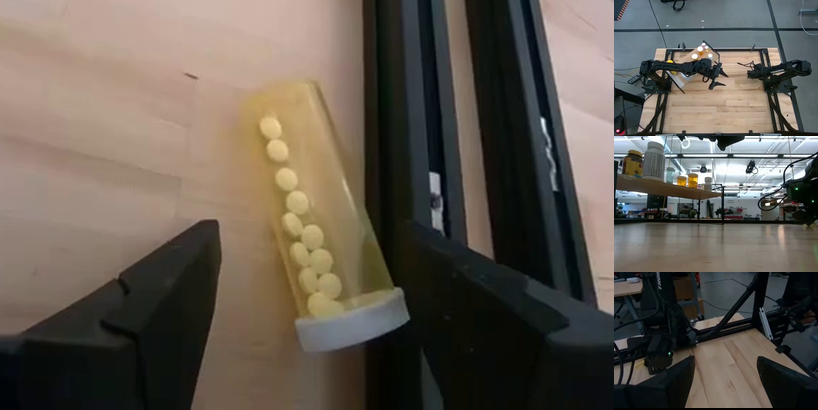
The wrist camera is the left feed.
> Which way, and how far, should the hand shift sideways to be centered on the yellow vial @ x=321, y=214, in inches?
About 0.1 inches right, I think.
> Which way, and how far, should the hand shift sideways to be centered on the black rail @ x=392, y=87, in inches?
About 1.0 inches right, I think.
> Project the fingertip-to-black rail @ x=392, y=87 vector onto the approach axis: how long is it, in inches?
Approximately 1.5 inches.
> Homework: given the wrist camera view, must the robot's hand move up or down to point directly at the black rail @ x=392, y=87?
Up, in the image.
